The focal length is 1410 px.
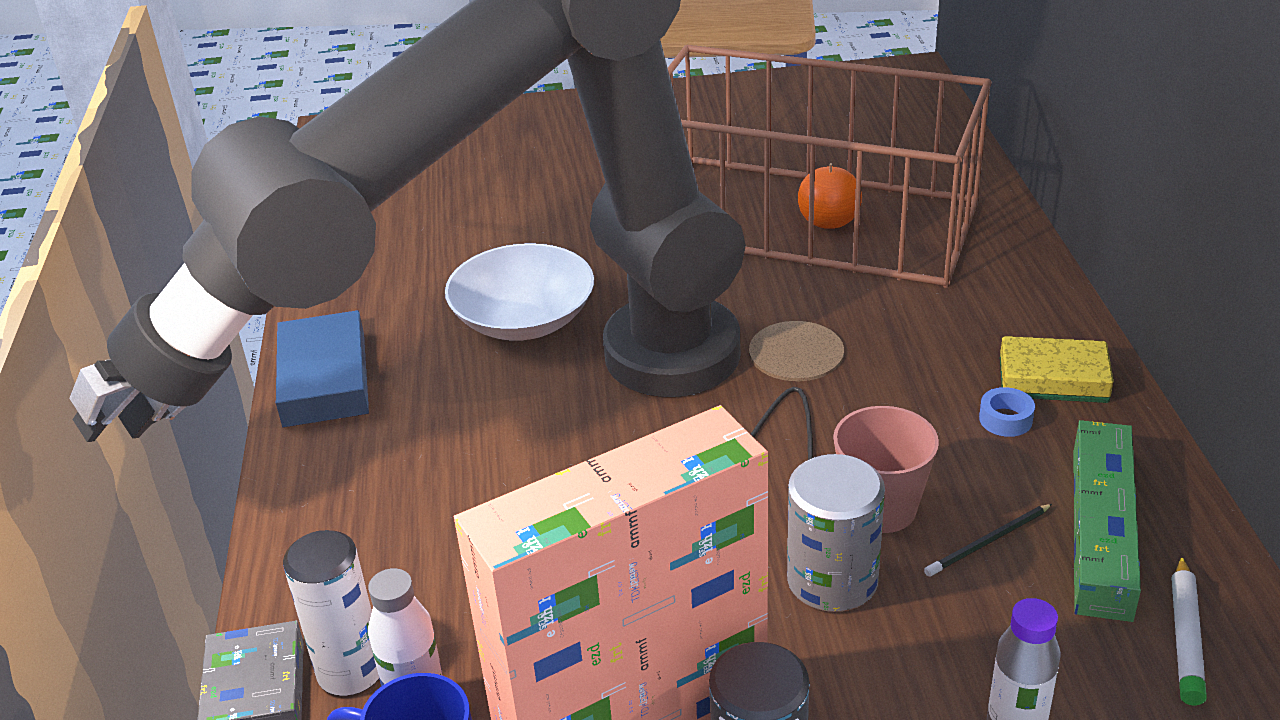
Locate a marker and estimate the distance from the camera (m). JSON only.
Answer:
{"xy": [1188, 636], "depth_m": 1.072}

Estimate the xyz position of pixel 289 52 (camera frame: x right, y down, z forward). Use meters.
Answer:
(-0.923, -0.809, 3.716)

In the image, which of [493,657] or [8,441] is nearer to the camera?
[493,657]

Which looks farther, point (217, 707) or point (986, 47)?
point (986, 47)

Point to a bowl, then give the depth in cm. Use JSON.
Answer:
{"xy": [520, 290], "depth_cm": 150.7}

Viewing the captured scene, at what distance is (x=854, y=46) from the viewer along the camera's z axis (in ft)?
11.699

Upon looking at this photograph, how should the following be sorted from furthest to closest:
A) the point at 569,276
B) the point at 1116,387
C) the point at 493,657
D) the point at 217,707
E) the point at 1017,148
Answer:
1. the point at 1017,148
2. the point at 569,276
3. the point at 1116,387
4. the point at 217,707
5. the point at 493,657

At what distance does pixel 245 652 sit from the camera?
3.602ft

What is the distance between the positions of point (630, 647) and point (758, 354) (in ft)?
1.729

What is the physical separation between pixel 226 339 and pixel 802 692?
1.645 ft

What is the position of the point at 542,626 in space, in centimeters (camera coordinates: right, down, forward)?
(-6.0, 16.4, 87.0)

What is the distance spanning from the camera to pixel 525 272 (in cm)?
151.2

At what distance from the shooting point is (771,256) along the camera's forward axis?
1.534 metres

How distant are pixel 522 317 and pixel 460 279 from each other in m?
0.077

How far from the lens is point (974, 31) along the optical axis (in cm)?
175.5

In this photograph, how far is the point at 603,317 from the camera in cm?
147.0

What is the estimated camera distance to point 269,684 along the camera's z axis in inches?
42.17

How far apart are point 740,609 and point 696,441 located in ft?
0.452

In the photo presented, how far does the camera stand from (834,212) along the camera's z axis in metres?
1.543
